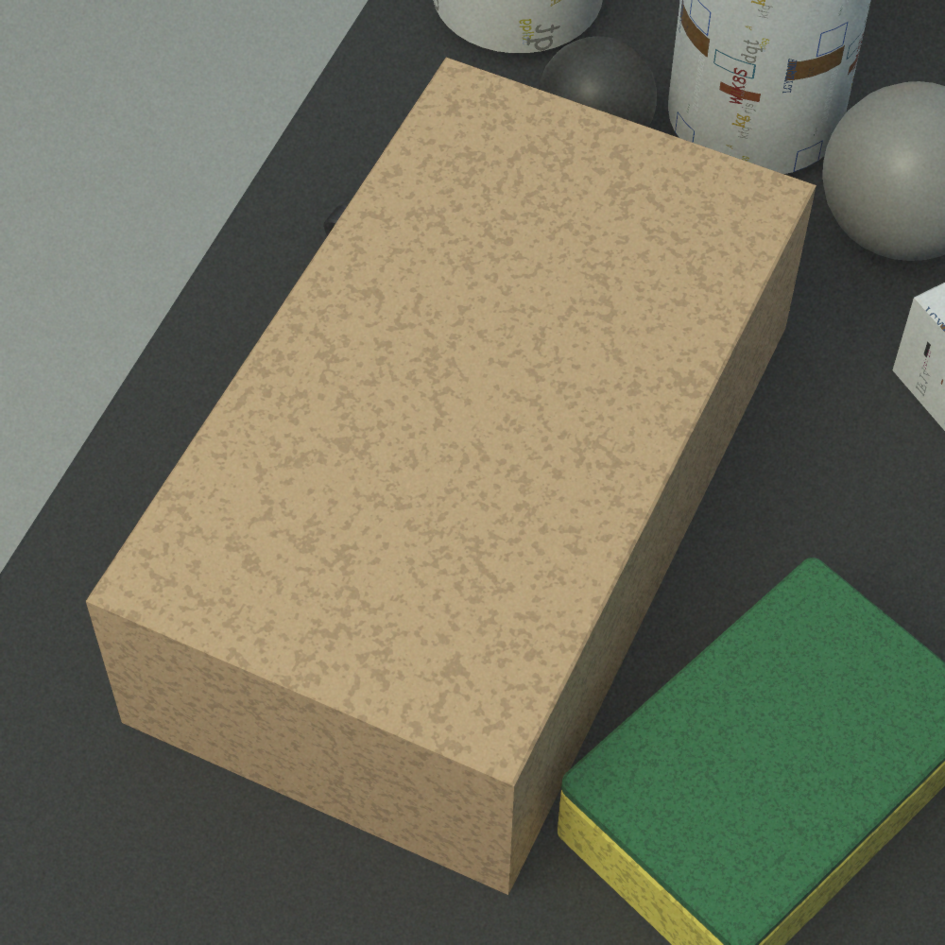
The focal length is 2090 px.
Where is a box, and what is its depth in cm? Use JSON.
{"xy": [456, 469], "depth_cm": 55.3}
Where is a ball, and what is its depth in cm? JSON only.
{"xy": [891, 171], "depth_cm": 64.2}
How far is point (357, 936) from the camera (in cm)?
55.5
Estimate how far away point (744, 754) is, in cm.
54.7
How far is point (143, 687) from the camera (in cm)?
56.0
